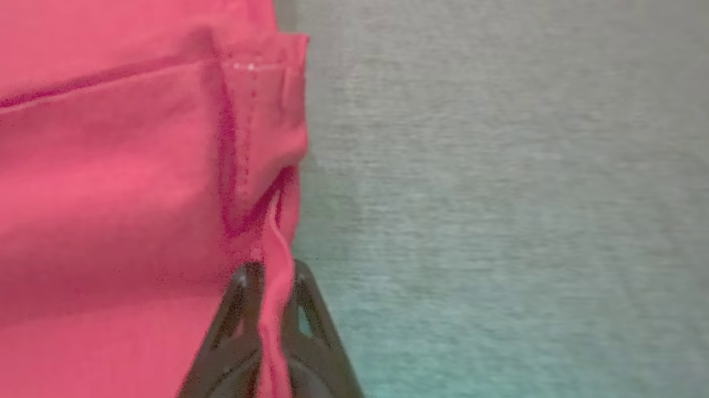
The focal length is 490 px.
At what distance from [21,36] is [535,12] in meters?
0.166

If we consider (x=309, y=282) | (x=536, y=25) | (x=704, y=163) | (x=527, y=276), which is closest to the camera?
(x=309, y=282)

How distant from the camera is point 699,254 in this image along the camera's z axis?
13.7 cm

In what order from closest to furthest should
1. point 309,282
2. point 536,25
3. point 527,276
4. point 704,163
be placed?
point 309,282, point 527,276, point 704,163, point 536,25

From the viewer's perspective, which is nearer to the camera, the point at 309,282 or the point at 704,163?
the point at 309,282

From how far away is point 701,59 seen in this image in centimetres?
19.2

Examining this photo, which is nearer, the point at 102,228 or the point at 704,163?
the point at 102,228

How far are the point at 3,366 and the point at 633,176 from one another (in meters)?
0.160

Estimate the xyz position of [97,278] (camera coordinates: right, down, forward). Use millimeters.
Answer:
(-51, 16, 90)

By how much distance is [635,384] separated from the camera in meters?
0.112

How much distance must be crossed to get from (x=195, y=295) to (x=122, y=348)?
0.018 metres

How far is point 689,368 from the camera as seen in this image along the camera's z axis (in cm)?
11.7

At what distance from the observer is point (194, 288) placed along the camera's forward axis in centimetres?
9.8

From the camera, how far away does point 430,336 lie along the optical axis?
0.105 metres

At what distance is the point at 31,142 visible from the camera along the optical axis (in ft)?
0.320

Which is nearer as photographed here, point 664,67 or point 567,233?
point 567,233

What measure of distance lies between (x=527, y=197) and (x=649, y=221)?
1.30 inches

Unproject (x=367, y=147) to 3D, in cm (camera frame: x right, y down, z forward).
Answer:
(0.3, -1.3, 13.0)

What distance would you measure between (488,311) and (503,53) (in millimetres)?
91

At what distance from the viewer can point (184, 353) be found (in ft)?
0.294

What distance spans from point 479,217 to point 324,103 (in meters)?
0.050

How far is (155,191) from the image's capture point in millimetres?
94

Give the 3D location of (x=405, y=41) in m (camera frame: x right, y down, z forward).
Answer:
(0.015, -0.048, 0.160)
